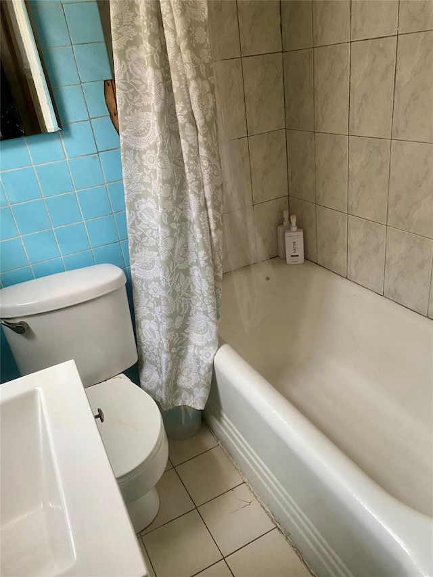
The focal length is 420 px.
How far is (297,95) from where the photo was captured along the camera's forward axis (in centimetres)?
184

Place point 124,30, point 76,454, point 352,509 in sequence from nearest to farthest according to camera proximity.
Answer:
point 76,454 < point 352,509 < point 124,30

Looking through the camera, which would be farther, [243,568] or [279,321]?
[279,321]

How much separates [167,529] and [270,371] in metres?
0.78

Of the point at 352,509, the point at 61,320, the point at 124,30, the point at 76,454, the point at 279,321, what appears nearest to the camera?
the point at 76,454

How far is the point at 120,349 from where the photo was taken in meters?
1.60

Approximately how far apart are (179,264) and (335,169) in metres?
0.80

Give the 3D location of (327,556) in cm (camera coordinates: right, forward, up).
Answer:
(31, 119, -75)

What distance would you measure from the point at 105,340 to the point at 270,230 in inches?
39.9

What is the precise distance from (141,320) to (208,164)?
0.67m

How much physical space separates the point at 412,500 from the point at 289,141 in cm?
152

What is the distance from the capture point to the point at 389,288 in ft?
5.52

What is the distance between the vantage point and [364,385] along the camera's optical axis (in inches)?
70.2

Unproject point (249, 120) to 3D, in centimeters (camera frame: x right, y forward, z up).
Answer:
(14, 187, 74)

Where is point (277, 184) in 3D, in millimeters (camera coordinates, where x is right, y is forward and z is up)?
(296, 2051, 503)

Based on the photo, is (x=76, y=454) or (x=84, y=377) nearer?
(x=76, y=454)

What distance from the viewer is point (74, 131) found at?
148cm

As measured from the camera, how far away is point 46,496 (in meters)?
0.76

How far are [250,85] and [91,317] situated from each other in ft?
3.88

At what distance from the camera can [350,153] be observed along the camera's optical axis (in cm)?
165

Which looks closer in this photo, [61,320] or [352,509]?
[352,509]

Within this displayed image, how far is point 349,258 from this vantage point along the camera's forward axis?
6.04 feet

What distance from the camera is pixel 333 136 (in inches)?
67.5
